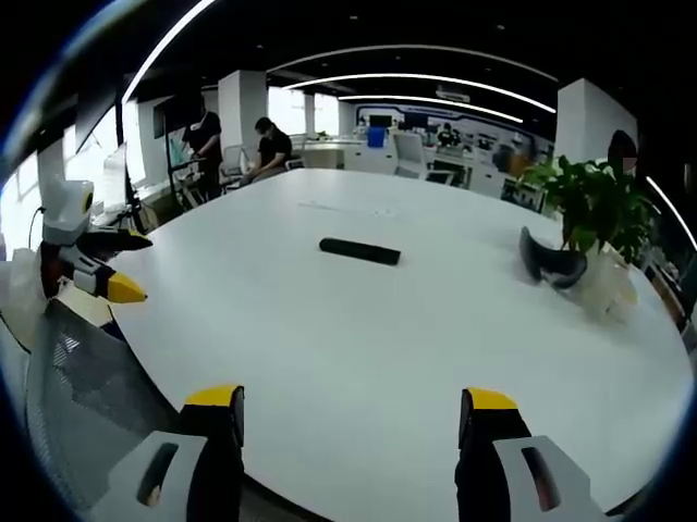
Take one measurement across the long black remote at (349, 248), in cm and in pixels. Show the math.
True size ≈ 15.0 cm
Opposite edges: (319, 242), (397, 258)
Apparent size = sqrt((397 - 319)^2 + (258 - 242)^2) = 80 px
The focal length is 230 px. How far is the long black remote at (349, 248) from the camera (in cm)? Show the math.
Depth = focal length * true size / apparent size = 230 * 15.0 / 80 = 43.1 cm
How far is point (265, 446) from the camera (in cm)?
15.6
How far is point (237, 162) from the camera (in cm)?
223.4
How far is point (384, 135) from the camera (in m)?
2.653
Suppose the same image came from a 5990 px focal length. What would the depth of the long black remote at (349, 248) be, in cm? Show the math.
Depth = focal length * true size / apparent size = 5990 * 15.0 / 80 = 1123.1 cm
